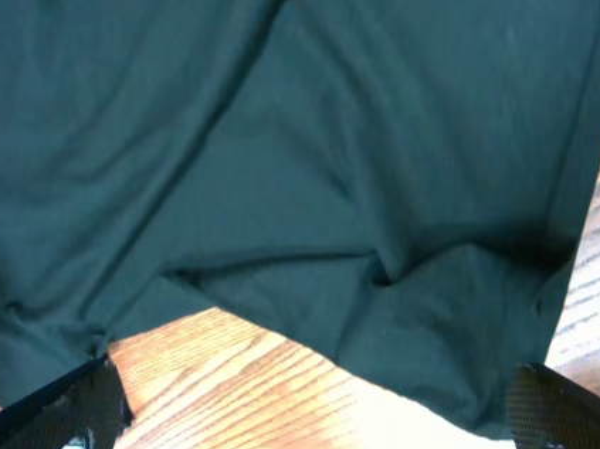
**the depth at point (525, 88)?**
23.0 centimeters.

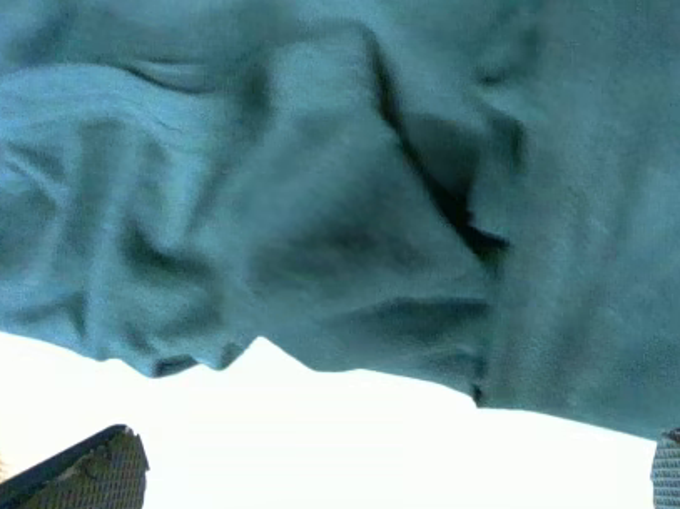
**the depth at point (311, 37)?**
18.6 centimeters.

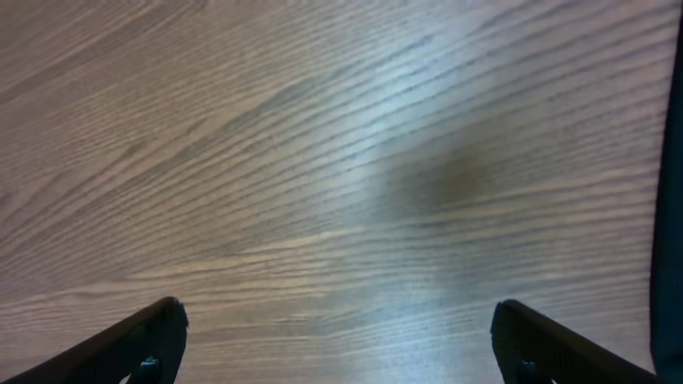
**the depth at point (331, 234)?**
28.5 centimeters.

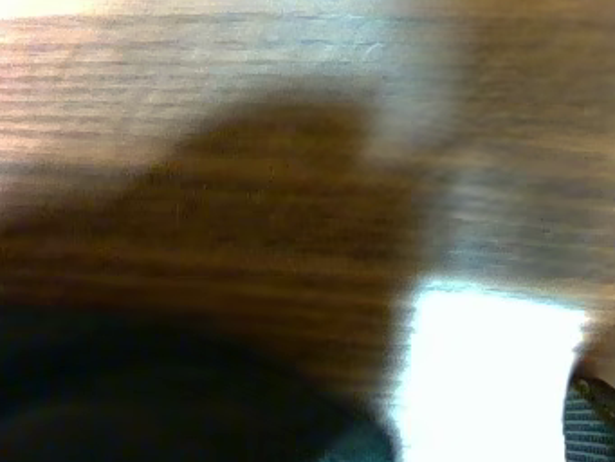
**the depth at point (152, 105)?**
8.5 centimeters.

